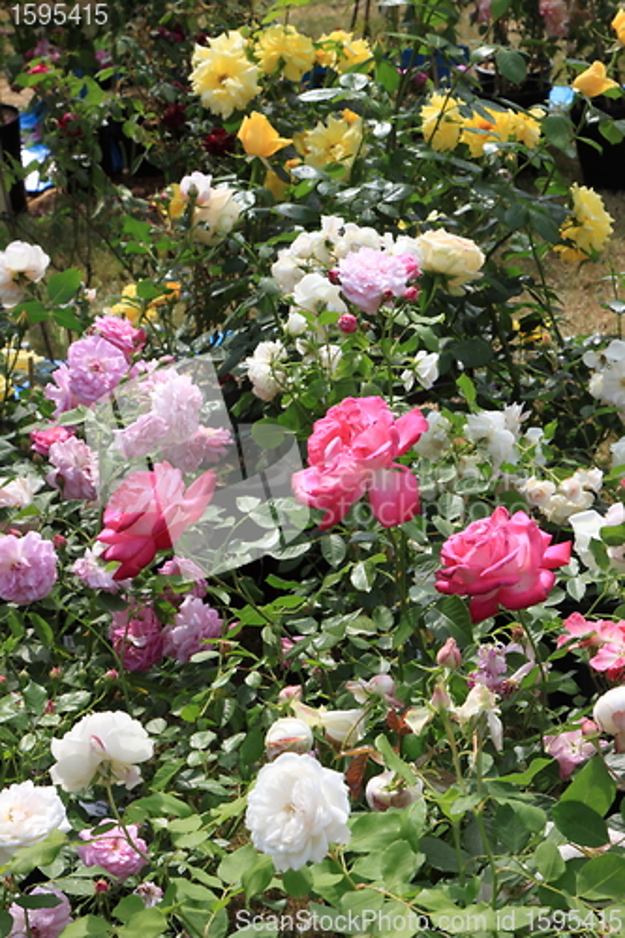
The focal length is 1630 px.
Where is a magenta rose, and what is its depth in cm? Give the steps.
Pixel: (502, 563)
Edge pixels: (438, 578), (571, 546)
Span in pixels = √((571 - 438)² + (578 - 546)²) = 137 px
Actual span ≈ 11.6 cm
Depth = focal length × actual span / span in pixels = 1630 × 11.6 / 137 = 138.0 cm
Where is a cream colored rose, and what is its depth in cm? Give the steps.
Pixel: (451, 257)
Edge pixels: (419, 235), (479, 276)
Span in pixels = √((479 - 419)² + (276 - 235)²) = 73 px
Actual span ≈ 8.5 cm
Depth = focal length × actual span / span in pixels = 1630 × 8.5 / 73 = 189.8 cm
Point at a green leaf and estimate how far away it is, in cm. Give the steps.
Pixel: (592, 786)
Edge pixels: (595, 756), (605, 841)
Span in pixels = √((605 - 595)² + (841 - 756)²) = 86 px
Actual span ≈ 6.7 cm
Depth = focal length × actual span / span in pixels = 1630 × 6.7 / 86 = 127.0 cm
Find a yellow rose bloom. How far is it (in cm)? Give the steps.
Pixel: (584, 226)
Edge pixels: (577, 261), (592, 190)
Span in pixels = √((592 - 577)² + (261 - 190)²) = 73 px
Actual span ≈ 11.2 cm
Depth = focal length × actual span / span in pixels = 1630 × 11.2 / 73 = 250.1 cm
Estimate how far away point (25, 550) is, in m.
1.793
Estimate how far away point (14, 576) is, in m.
1.796
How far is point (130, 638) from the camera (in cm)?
192.8
